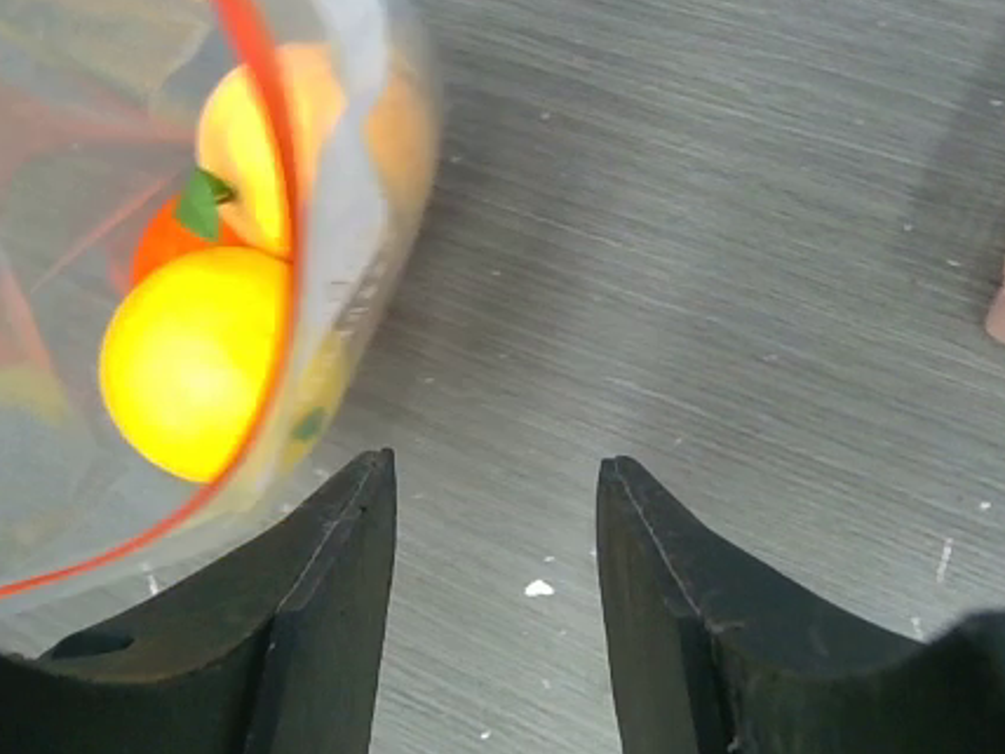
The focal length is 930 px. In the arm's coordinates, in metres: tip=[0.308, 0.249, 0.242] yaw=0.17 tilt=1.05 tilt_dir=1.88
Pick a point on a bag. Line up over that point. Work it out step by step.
Bag: at (172, 81)
Going straight down, the gripper lands at: (637, 493)
Error right in the picture ≈ -0.207 m
Error up in the picture ≈ 0.191 m
Picture right, in the arm's axes = (cos(yaw), sin(yaw)) = (cos(0.17), sin(0.17)) = (0.986, 0.169)
Picture up, in the arm's axes = (-sin(yaw), cos(yaw)) = (-0.169, 0.986)
Move = error right × picture right + error up × picture up = -0.207 × (0.986, 0.169) + 0.191 × (-0.169, 0.986) = (-0.236, 0.153) m
Target = tip + move = (0.308, 0.249) + (-0.236, 0.153) = (0.072, 0.402) m
Distance to move = √((-0.236)² + 0.153²) = 0.281 m
Already lined up (within 0.02 m)? 0.281 ≥ 0.02, so no
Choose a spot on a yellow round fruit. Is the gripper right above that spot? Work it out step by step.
Yellow round fruit: at (193, 344)
Going straight down, the gripper lands at: (637, 493)
Error right in the picture ≈ -0.127 m
Error up in the picture ≈ 0.046 m
Picture right, in the arm's axes = (cos(yaw), sin(yaw)) = (cos(0.17), sin(0.17)) = (0.986, 0.169)
Picture up, in the arm's axes = (-sin(yaw), cos(yaw)) = (-0.169, 0.986)
Move = error right × picture right + error up × picture up = -0.127 × (0.986, 0.169) + 0.046 × (-0.169, 0.986) = (-0.133, 0.024) m
Target = tip + move = (0.308, 0.249) + (-0.133, 0.024) = (0.175, 0.273) m
Distance to move = √((-0.133)² + 0.024²) = 0.135 m
Lined up (within 0.02 m)? 0.135 ≥ 0.02, so no
